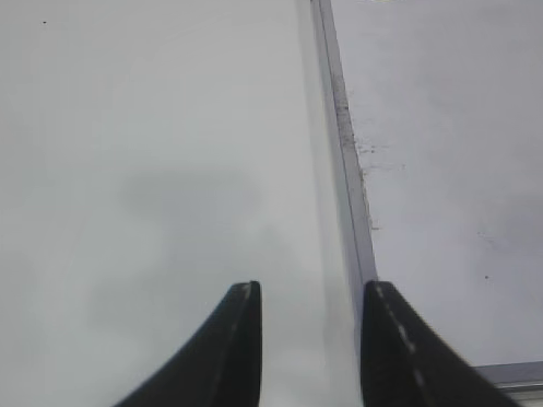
Between the plain white table at (139, 131) and the point at (472, 373), the one that lies farther from the camera is the plain white table at (139, 131).
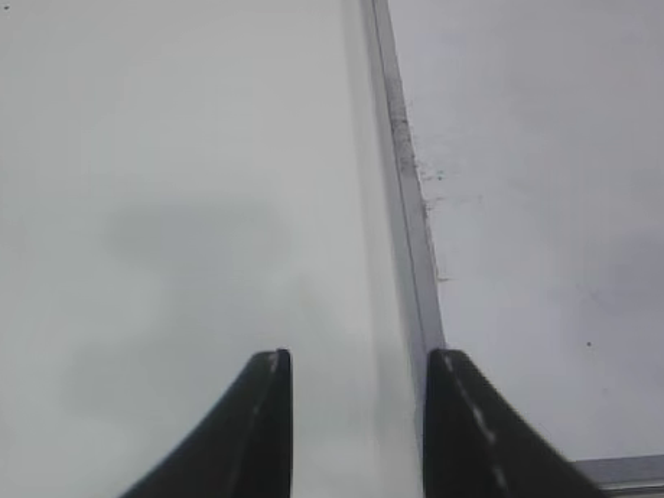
Between the worktop at (101, 108) and the point at (605, 358), the one that lies farther from the camera is the worktop at (101, 108).
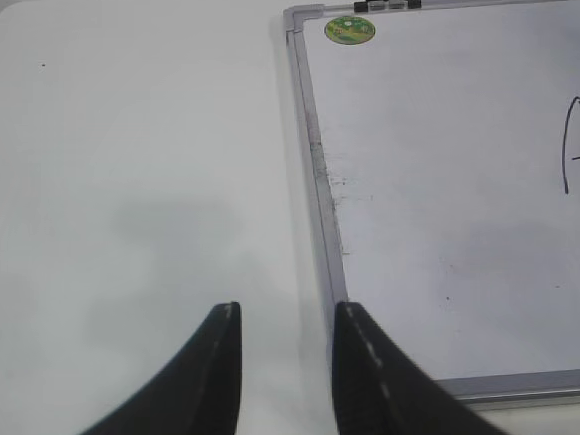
Between the point at (282, 12) and the bare white table at (129, 185), the one that lies farther from the camera is the point at (282, 12).
